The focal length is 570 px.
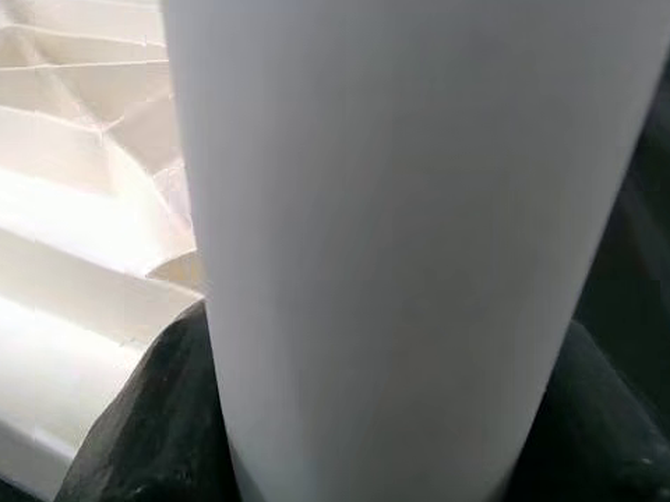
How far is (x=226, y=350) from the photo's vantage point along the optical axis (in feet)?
0.188

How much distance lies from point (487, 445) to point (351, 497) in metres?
0.015

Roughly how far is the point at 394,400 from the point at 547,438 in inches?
0.75

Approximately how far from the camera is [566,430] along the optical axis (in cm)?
5.8

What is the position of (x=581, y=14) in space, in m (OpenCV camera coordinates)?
(0.021, -0.020, 0.048)

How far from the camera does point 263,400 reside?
56mm

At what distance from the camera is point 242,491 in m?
0.063

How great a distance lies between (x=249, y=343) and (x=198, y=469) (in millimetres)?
13

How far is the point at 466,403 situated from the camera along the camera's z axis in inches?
2.10

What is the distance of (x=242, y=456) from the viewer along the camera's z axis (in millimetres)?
61

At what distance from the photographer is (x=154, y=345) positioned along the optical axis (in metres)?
0.069

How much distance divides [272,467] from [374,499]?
0.011 metres

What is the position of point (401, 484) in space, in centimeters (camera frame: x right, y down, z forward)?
(0.7, 2.3, 5.6)

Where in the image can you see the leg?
(416, 204)

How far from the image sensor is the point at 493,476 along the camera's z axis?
2.37 inches
